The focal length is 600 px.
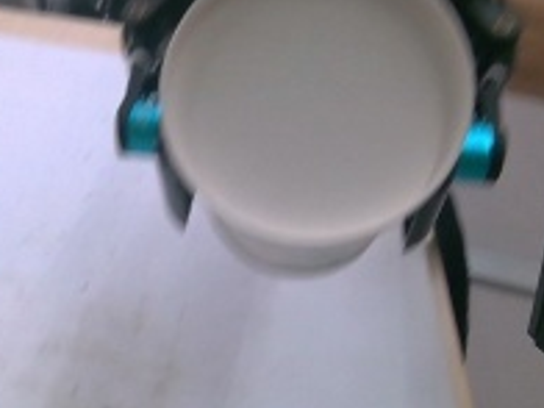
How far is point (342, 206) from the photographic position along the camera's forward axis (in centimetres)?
13.5

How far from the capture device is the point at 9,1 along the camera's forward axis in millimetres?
1781

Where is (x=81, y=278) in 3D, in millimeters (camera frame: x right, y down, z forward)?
(-108, 43, 331)

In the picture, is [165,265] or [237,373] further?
[165,265]

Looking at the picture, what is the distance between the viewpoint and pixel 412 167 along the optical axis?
0.445 ft

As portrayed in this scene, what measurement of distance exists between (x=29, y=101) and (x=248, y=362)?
30.1 cm

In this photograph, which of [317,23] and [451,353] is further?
[451,353]

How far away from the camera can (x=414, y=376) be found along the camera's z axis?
32.3cm

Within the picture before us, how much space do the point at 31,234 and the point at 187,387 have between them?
0.465ft

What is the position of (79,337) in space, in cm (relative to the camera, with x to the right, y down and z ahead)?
(-9.9, 6.9, 29.9)

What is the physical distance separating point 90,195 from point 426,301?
0.731 feet

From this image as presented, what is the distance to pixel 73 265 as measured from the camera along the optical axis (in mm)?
339

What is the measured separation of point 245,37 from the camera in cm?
13.8

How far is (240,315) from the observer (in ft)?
1.09

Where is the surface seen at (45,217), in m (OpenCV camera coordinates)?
(-0.143, 0.009, 0.367)

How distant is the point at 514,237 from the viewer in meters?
1.51

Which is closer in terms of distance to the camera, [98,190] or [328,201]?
[328,201]

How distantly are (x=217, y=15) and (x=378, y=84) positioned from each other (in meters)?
0.04

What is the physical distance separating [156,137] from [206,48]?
0.03 metres

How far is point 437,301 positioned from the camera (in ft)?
1.23

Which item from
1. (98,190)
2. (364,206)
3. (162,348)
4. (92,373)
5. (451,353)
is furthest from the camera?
(98,190)

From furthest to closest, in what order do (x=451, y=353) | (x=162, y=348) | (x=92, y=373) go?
(x=451, y=353) > (x=162, y=348) > (x=92, y=373)

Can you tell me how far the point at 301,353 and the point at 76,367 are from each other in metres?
0.12
